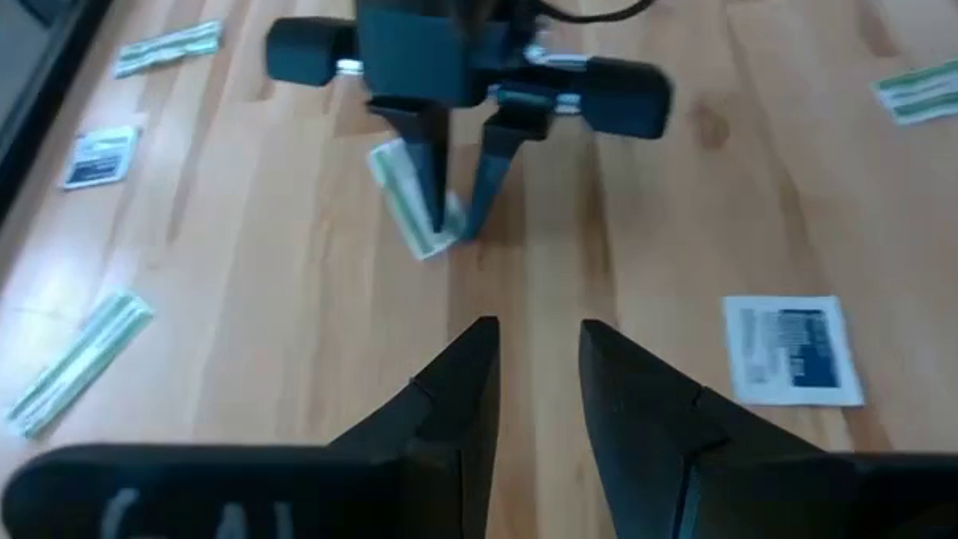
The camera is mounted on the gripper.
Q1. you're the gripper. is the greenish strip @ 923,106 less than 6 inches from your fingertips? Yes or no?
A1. No

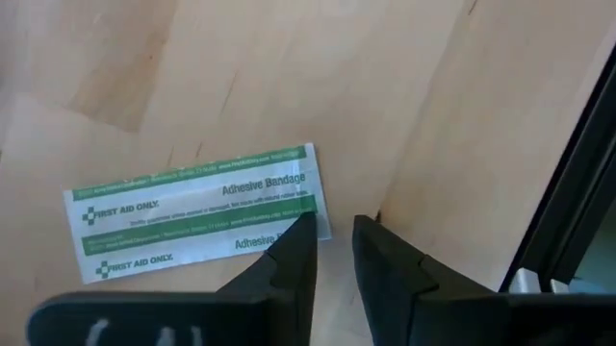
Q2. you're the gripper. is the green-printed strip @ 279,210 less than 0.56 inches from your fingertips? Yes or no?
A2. No

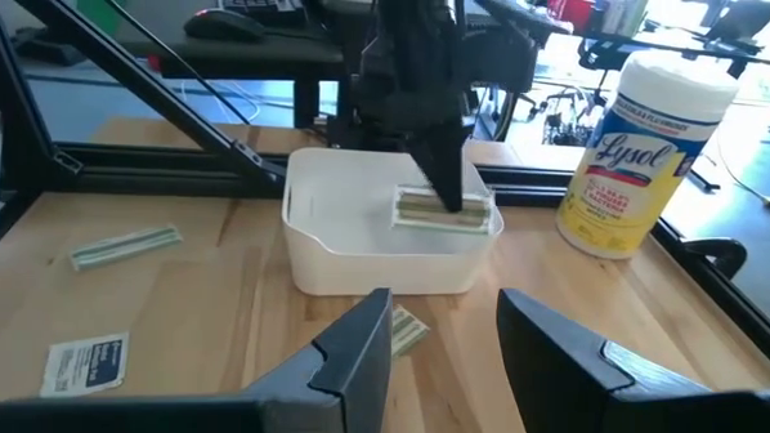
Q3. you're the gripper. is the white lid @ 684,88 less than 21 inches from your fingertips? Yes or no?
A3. Yes

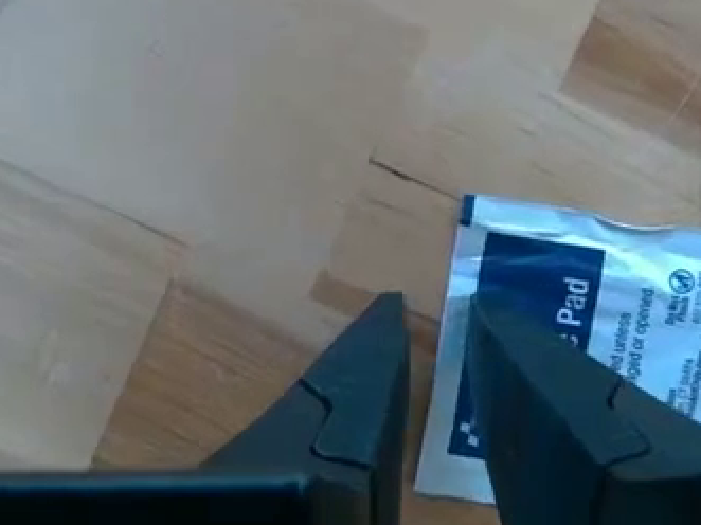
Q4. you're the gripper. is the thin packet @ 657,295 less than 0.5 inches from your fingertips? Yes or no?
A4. No

